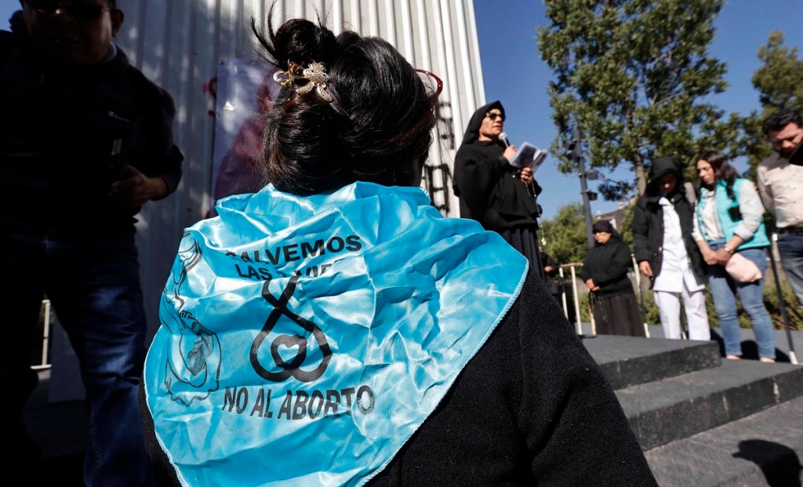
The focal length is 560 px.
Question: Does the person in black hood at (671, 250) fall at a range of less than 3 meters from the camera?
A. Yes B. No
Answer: B

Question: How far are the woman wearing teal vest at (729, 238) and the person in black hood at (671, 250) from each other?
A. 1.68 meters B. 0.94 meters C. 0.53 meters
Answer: C

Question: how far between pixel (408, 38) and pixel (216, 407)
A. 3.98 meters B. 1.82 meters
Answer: A

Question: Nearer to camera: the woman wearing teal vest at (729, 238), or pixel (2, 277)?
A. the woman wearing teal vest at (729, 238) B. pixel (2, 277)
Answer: B

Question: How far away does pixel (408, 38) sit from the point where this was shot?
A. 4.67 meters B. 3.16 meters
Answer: A

